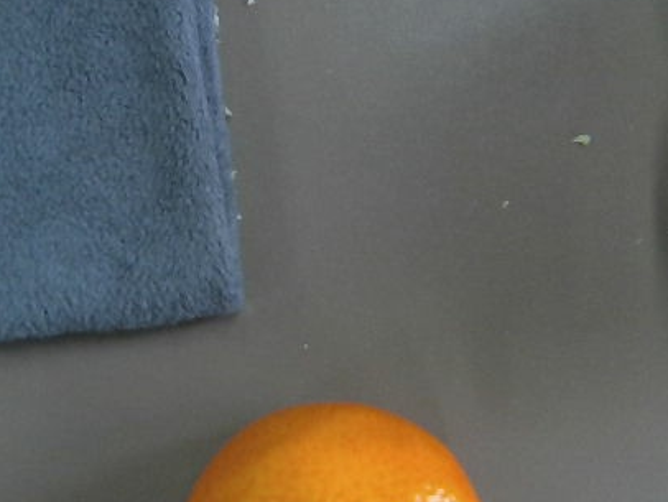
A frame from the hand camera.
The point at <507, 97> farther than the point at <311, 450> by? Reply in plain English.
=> Something like 4.6 centimetres.
